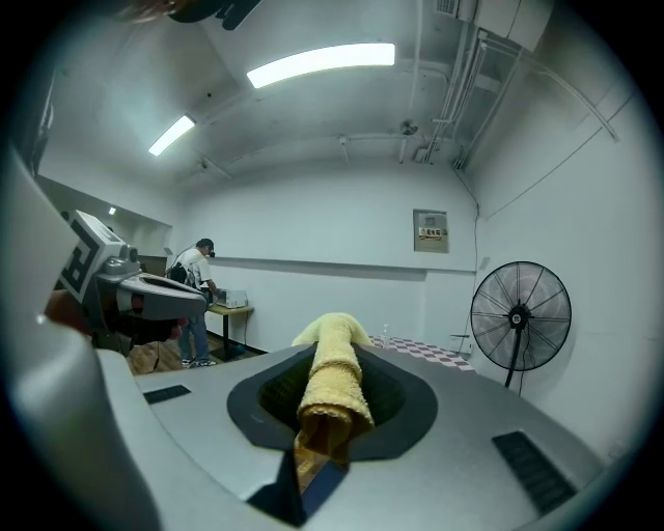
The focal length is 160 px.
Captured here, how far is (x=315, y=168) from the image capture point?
2.095 meters

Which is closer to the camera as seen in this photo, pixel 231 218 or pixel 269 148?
pixel 269 148

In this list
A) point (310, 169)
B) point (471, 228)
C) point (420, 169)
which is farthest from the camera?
point (310, 169)

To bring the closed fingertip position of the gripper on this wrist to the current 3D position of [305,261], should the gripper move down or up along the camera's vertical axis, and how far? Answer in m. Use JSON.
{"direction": "up", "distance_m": 0.111}

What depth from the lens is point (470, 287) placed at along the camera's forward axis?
5.039 ft

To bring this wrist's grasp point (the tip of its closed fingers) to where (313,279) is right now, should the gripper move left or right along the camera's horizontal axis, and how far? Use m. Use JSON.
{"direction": "left", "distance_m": 0.273}

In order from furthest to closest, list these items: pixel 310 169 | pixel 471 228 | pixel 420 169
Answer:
1. pixel 310 169
2. pixel 420 169
3. pixel 471 228

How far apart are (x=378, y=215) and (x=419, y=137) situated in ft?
3.705

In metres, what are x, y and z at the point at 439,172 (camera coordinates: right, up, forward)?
(1.448, 1.302, 1.740)

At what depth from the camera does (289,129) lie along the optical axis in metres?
1.639

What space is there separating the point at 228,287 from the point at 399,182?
3.084 m

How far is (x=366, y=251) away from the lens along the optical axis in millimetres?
1843

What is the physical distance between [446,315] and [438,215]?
1.237m

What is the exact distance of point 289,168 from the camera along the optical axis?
2.191 metres

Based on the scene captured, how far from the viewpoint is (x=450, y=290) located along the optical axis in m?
1.599

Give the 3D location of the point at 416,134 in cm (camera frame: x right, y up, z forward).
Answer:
(98.7, 160.2, 142.7)

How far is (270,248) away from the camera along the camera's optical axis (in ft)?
6.936

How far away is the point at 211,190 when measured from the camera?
256.4 cm

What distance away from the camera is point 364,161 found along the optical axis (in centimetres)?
196.5

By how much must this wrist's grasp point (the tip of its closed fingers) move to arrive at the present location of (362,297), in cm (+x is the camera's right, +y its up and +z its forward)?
(34.7, -32.9, 178.2)

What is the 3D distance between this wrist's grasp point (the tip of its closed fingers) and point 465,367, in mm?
1131

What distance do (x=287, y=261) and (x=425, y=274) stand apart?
5.971ft

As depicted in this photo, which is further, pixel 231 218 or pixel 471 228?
pixel 231 218

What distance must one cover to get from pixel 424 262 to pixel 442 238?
0.394 m

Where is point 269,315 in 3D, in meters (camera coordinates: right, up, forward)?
(-0.960, -0.725, 2.124)

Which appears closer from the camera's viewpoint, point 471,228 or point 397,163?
point 471,228

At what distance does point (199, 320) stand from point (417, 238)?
275.0cm
